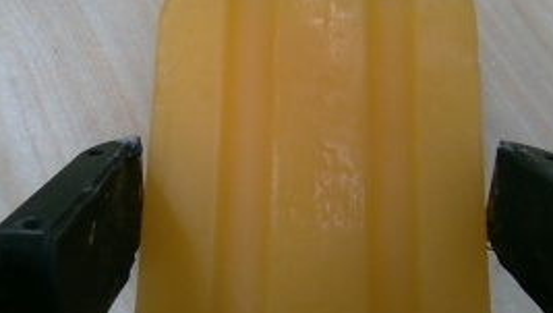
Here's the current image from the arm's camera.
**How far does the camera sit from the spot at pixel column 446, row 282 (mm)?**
85 millimetres.

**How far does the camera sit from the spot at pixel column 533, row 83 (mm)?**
129 millimetres.

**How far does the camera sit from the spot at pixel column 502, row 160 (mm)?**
86 millimetres.

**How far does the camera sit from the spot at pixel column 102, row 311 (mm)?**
75 millimetres.

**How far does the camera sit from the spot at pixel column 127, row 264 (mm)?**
84 millimetres.

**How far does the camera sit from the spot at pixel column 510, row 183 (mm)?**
84 millimetres.

